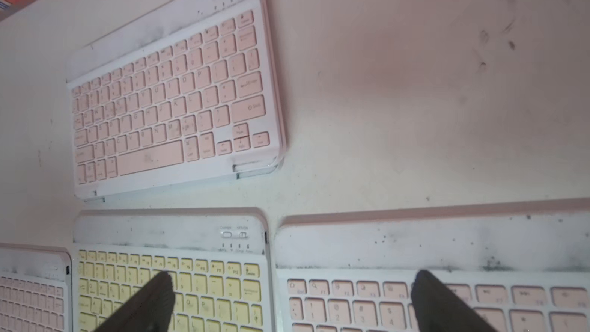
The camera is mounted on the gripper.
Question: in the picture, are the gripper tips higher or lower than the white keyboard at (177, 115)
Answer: lower

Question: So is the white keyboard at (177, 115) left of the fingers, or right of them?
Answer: left

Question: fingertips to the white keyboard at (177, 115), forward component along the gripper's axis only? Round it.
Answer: around 15 cm

